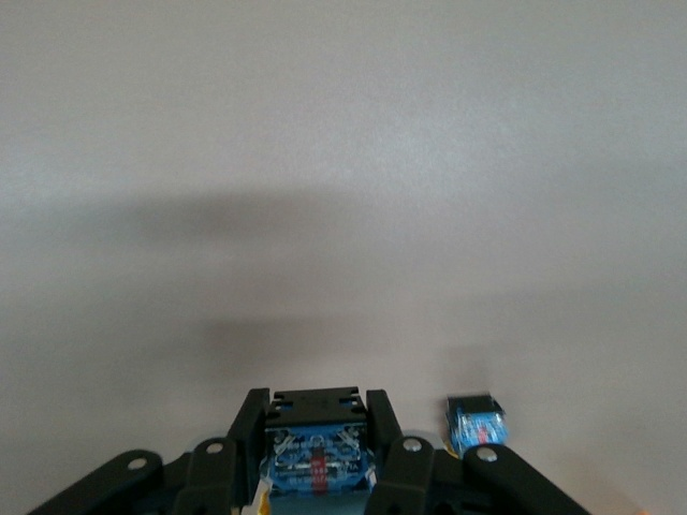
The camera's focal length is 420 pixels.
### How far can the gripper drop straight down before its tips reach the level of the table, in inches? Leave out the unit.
4.8

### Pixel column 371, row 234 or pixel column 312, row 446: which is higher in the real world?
pixel column 312, row 446

